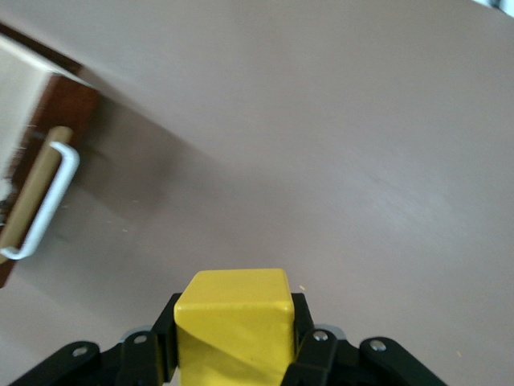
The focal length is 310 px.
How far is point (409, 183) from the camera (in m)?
0.459
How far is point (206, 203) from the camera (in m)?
0.513
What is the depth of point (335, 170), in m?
0.476
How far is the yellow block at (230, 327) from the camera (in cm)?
12.7
